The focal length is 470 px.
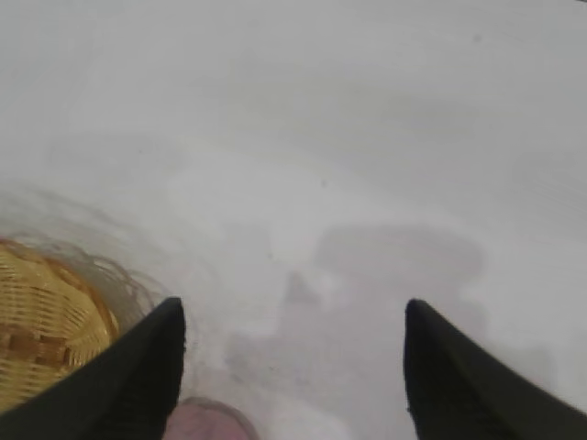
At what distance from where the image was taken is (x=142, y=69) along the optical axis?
0.996ft

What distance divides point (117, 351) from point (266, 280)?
0.550 ft

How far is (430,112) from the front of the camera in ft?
0.85

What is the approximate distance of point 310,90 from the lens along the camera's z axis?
0.911 ft

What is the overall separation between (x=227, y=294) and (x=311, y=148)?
95mm

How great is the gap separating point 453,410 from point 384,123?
0.20 m

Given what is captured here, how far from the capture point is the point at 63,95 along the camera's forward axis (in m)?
0.31

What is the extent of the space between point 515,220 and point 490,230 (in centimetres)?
1.3

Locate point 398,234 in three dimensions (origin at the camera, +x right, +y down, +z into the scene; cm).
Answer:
(5.4, 1.3, 25.0)

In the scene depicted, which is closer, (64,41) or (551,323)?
(551,323)

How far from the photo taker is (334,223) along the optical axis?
0.845 feet

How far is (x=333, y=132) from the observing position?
0.884ft

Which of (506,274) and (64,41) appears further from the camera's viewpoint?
(64,41)

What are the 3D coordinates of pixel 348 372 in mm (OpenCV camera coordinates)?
(27, 83, 240)

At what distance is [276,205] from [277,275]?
0.04 meters

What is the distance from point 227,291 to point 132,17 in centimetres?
19.4

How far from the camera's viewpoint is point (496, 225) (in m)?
0.24

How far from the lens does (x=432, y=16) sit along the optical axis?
272 mm

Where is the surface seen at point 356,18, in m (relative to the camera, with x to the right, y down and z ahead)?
(0.036, -0.114, 0.282)

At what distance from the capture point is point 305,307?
0.25 metres
